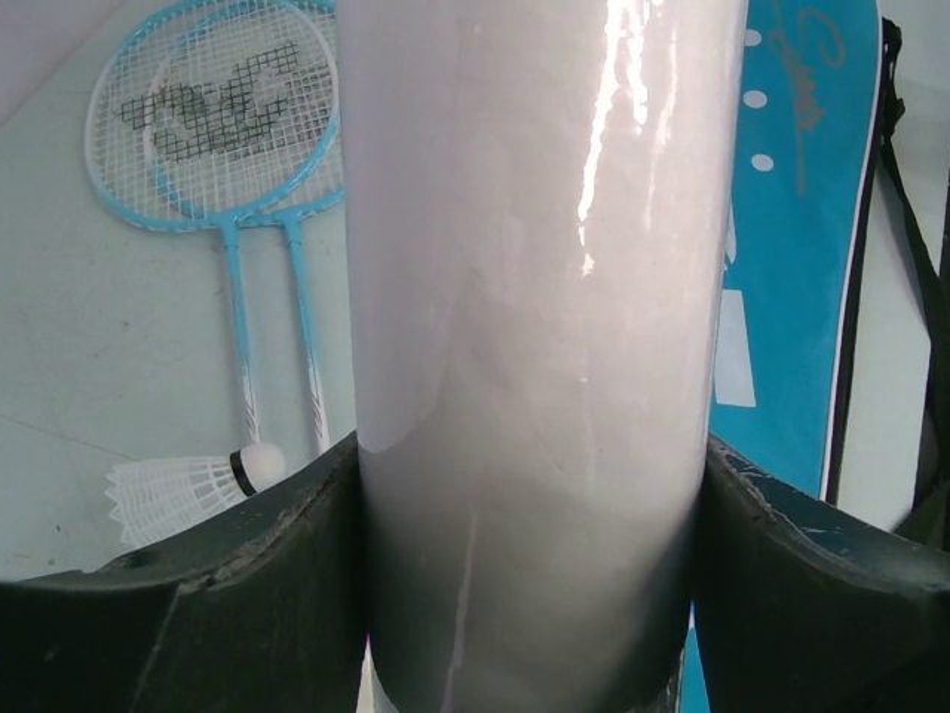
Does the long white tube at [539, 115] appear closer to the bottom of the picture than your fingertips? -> No.
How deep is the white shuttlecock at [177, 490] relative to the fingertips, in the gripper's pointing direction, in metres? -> 0.073 metres.
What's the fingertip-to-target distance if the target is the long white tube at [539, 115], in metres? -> Looks like 0.086 metres.
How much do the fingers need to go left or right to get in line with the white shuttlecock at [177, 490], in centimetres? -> Approximately 18.3 centimetres left.
